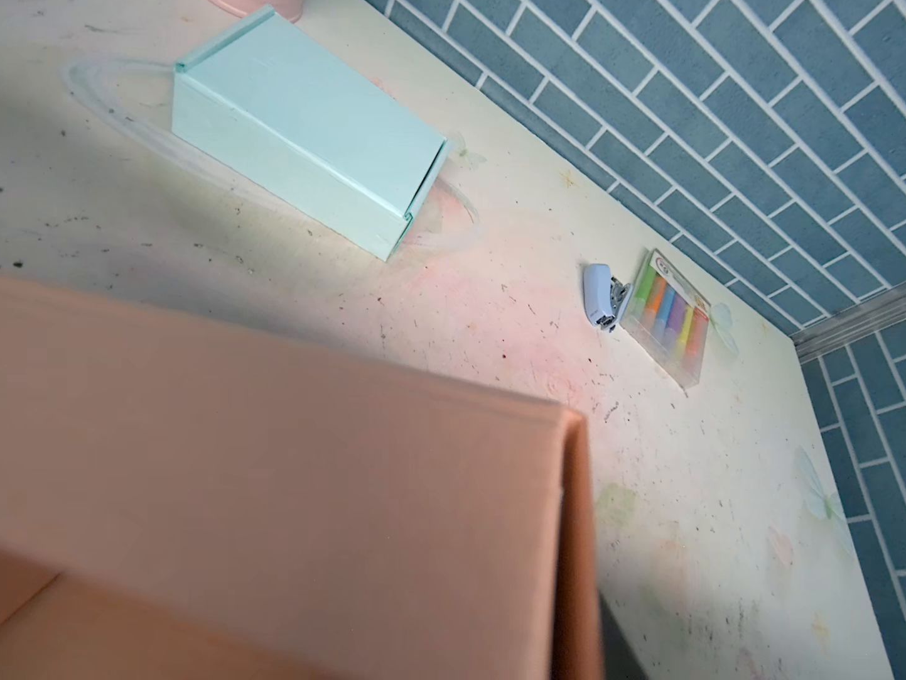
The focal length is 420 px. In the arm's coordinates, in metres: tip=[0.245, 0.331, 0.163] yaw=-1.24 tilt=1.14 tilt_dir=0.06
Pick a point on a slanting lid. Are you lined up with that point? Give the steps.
Slanting lid: at (265, 68)
Going straight down, the gripper lands at: (336, 601)
Gap right in the picture ≈ -0.111 m
Gap up in the picture ≈ 0.273 m
Picture right, in the arm's axes = (cos(yaw), sin(yaw)) = (cos(-1.24), sin(-1.24)) = (0.325, -0.946)
Picture up, in the arm's axes = (-sin(yaw), cos(yaw)) = (0.946, 0.325)
Move = gap right × picture right + gap up × picture up = -0.111 × (0.325, -0.946) + 0.273 × (0.946, 0.325) = (0.222, 0.194) m
Goal = tip + move = (0.245, 0.331) + (0.222, 0.194) = (0.467, 0.525) m
Distance to move = √(0.222² + 0.194²) = 0.295 m
Lined up (within 0.02 m)? 0.295 ≥ 0.02, so no
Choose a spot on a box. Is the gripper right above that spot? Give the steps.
Box: at (273, 107)
Going straight down, the gripper lands at: (336, 601)
Gap right in the picture ≈ -0.097 m
Gap up in the picture ≈ 0.243 m
Picture right, in the arm's axes = (cos(yaw), sin(yaw)) = (cos(-1.24), sin(-1.24)) = (0.325, -0.946)
Picture up, in the arm's axes = (-sin(yaw), cos(yaw)) = (0.946, 0.325)
Move = gap right × picture right + gap up × picture up = -0.097 × (0.325, -0.946) + 0.243 × (0.946, 0.325) = (0.198, 0.171) m
Goal = tip + move = (0.245, 0.331) + (0.198, 0.171) = (0.443, 0.502) m
Distance to move = √(0.198² + 0.171²) = 0.262 m
Lined up (within 0.02 m)? 0.262 ≥ 0.02, so no
